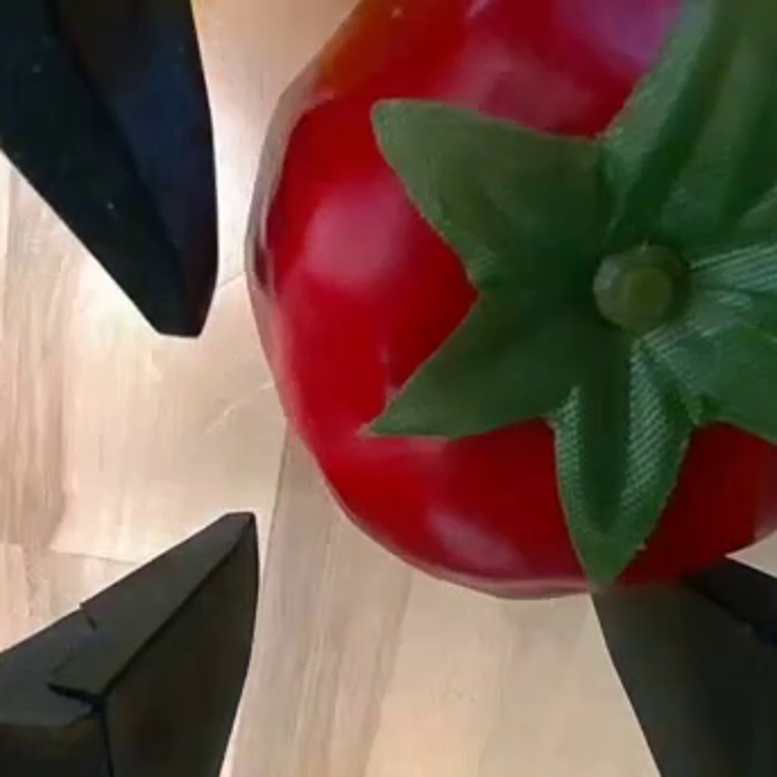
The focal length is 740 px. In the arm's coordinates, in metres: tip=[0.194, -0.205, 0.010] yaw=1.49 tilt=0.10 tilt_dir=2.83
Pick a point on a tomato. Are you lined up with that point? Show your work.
Tomato: at (596, 270)
Where the gripper would land: (433, 504)
Error right in the picture ≈ 0.008 m
Error up in the picture ≈ 0.043 m
Picture right, in the arm's axes = (cos(yaw), sin(yaw)) = (cos(1.49), sin(1.49)) = (0.081, 0.997)
Picture up, in the arm's axes = (-sin(yaw), cos(yaw)) = (-0.997, 0.081)
Move = error right * picture right + error up * picture up = 0.008 * (0.081, 0.997) + 0.043 * (-0.997, 0.081) = (-0.042, 0.011) m
Goal = tip + move = (0.194, -0.205) + (-0.042, 0.011) = (0.152, -0.194) m
Distance to move = sqrt((-0.042)^2 + 0.011^2) = 0.043 m
Lined up (within 0.02 m)? 0.043 >= 0.02, so no
